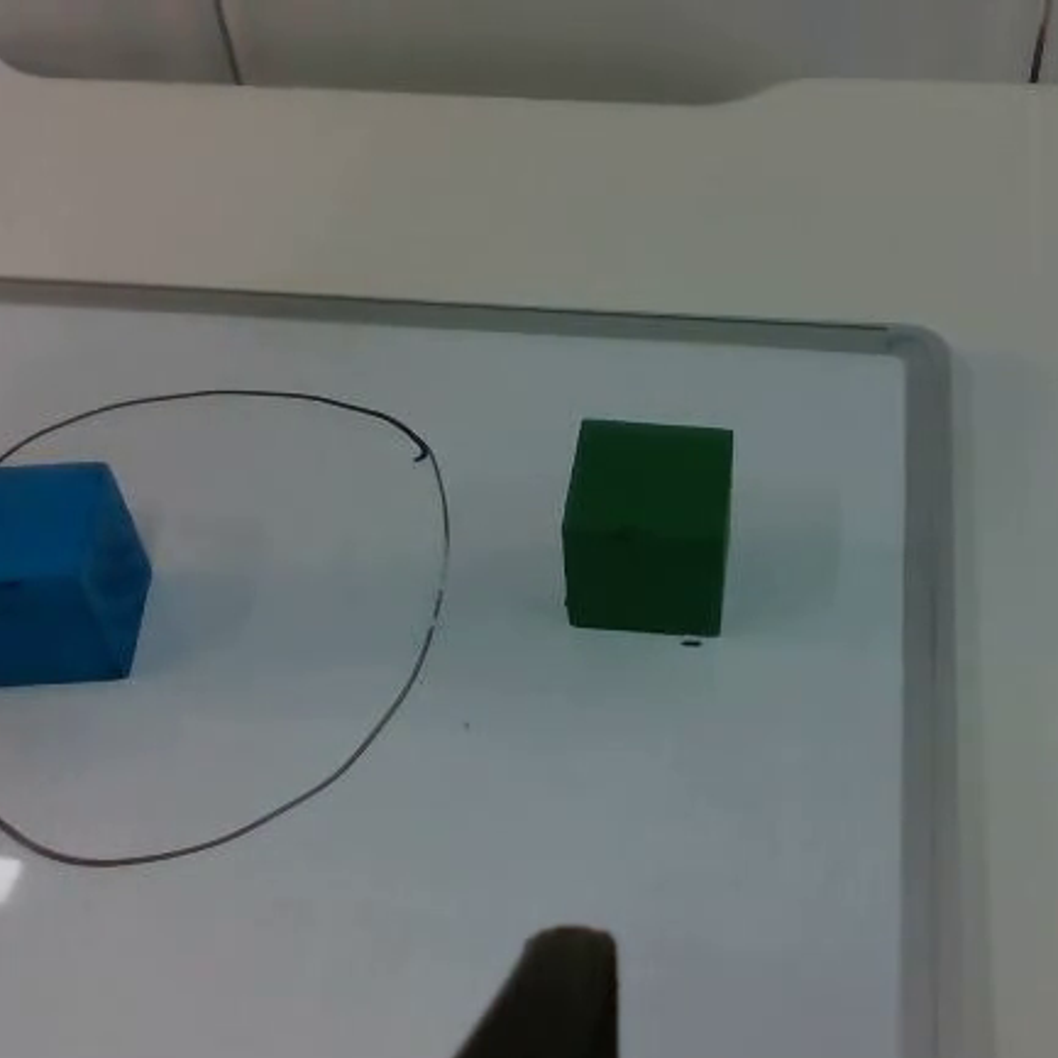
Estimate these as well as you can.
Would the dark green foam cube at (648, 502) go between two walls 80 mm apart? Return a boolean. true
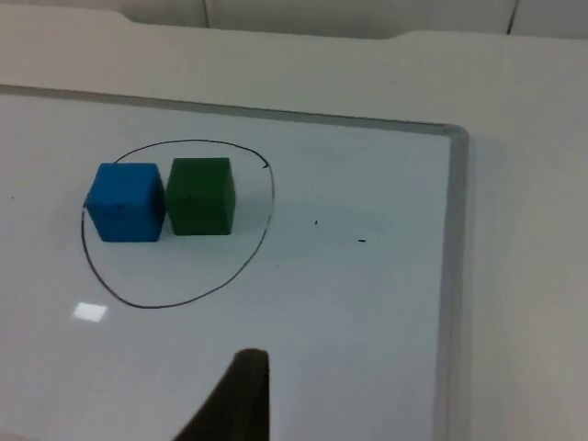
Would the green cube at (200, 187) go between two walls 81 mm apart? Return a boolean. true
